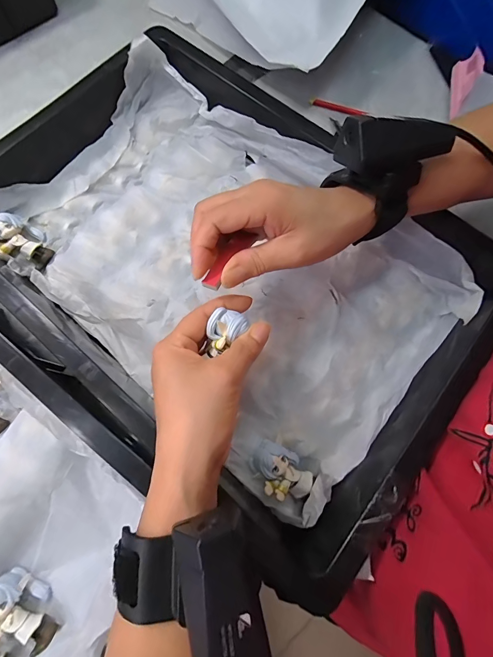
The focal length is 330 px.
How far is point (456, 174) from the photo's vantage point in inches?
9.85

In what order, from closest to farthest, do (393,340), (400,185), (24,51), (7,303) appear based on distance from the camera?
(400,185)
(7,303)
(393,340)
(24,51)

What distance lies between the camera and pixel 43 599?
0.28 meters

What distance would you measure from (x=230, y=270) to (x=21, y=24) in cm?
52.3

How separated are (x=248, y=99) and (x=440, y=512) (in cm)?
37.7

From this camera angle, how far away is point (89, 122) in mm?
342

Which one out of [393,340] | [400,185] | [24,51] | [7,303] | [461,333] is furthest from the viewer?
[24,51]

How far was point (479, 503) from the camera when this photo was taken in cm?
22.2

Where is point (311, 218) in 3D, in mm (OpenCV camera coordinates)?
(42, -75, 216)

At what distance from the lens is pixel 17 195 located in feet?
1.02

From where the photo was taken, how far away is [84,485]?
28.0 cm

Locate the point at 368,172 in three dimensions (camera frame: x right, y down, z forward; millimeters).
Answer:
(78, -102, 208)

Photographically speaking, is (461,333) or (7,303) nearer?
(7,303)

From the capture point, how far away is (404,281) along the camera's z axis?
0.34m

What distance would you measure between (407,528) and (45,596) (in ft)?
0.96

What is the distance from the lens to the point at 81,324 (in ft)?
1.06

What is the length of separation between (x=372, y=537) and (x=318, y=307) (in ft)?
0.60

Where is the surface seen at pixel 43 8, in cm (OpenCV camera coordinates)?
(-28.8, -45.6, 40.9)

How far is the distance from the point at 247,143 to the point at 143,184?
12.3 centimetres

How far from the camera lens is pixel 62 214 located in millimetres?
333

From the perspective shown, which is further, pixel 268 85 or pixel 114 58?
pixel 268 85

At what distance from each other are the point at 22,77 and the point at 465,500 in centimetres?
65.0

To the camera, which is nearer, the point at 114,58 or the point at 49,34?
the point at 114,58
